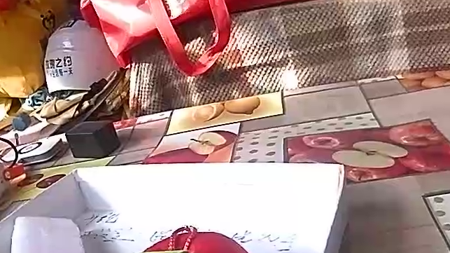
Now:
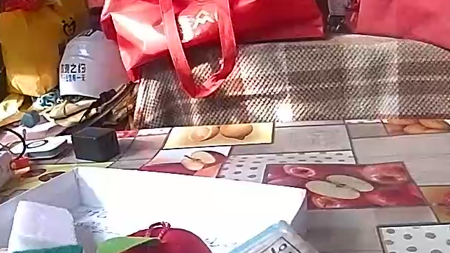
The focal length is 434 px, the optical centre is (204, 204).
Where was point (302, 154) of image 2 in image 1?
[319, 122]
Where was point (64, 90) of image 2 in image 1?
[52, 87]
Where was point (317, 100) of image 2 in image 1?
[322, 63]
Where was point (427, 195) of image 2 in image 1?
out of view
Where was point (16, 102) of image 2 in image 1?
[4, 106]
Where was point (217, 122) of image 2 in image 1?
[219, 98]
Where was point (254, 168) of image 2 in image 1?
[271, 144]
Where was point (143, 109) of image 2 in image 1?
[138, 95]
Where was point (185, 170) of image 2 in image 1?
[195, 157]
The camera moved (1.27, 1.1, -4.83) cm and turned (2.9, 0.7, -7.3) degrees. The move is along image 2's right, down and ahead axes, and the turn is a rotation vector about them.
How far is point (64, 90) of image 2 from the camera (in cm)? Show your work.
Match in image 1: (52, 87)
Lens distortion: too large to triangulate
Depth by eye ≈ 95.8 cm
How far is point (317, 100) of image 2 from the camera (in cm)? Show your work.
Match in image 1: (322, 63)
Lens distortion: too large to triangulate
Depth by eye ≈ 72.8 cm
